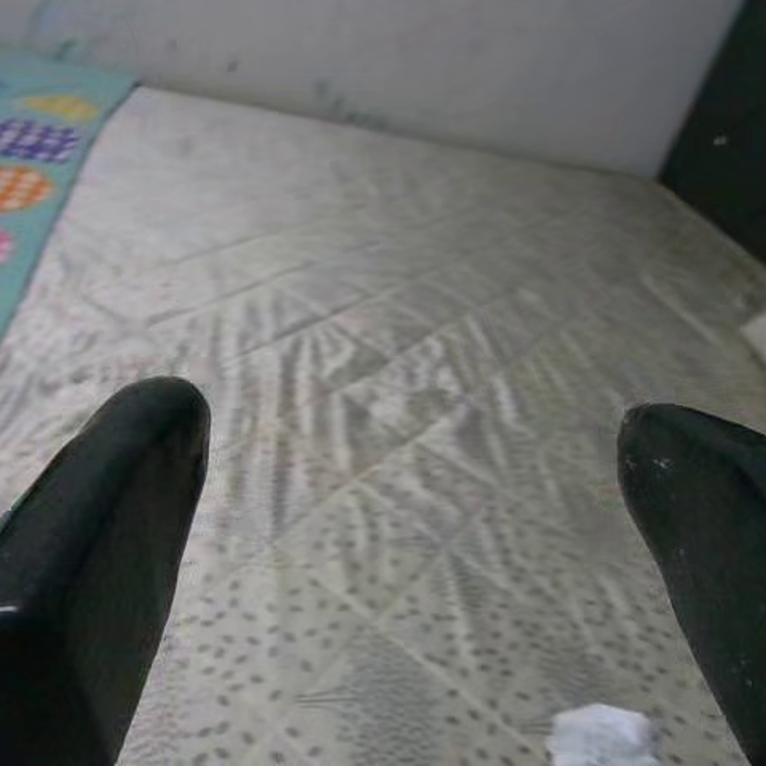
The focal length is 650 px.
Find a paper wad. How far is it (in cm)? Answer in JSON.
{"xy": [600, 736], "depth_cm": 40.9}
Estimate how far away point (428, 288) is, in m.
0.87
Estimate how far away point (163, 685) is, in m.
0.40
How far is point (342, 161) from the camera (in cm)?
118.3
